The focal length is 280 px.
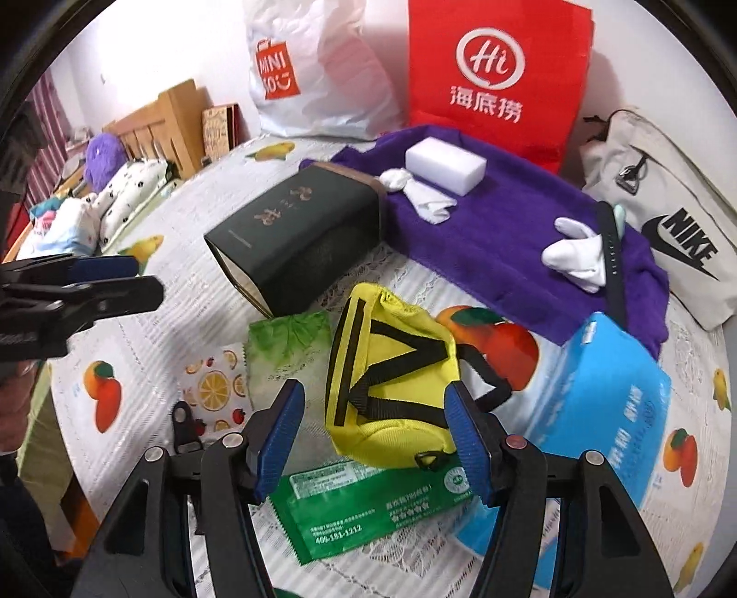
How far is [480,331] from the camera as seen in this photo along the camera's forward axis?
0.647ft

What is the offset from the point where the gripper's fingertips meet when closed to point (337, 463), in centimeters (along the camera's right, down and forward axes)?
(-2.2, 4.8, 1.3)

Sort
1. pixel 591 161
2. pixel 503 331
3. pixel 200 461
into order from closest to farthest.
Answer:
pixel 200 461 → pixel 503 331 → pixel 591 161

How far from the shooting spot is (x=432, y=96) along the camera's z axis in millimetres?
299

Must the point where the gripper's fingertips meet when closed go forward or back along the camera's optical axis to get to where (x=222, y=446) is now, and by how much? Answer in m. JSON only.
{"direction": "back", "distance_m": 0.060}

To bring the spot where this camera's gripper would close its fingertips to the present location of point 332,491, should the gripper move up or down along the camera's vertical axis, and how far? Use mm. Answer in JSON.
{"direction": "down", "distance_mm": 62}

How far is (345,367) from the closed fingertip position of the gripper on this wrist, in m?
0.024

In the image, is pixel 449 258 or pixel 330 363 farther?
pixel 449 258

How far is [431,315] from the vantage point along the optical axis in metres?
0.206

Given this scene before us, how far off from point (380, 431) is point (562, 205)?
1.080 ft

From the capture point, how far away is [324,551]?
114 mm

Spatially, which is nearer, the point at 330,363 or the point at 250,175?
the point at 330,363

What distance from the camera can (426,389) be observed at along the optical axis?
151 mm

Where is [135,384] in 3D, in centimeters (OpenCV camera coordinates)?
(-20.3, 6.1, 17.2)

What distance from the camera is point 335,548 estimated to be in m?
0.115

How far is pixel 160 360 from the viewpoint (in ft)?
0.604

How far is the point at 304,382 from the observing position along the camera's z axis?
0.496 ft

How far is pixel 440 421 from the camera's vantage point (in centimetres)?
13.7

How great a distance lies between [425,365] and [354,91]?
36.4 centimetres

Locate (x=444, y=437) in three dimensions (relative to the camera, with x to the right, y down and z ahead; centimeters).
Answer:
(3.4, 6.1, 12.7)

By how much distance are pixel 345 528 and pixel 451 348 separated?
0.126 m

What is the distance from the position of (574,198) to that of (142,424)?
491 millimetres

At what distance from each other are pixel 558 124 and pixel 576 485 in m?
0.360

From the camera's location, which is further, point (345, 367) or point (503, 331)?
point (503, 331)

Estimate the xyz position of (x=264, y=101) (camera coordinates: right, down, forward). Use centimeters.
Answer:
(-17.5, -33.7, 33.5)

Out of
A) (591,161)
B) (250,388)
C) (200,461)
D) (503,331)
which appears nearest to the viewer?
(200,461)

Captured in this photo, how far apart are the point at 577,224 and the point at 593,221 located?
64mm
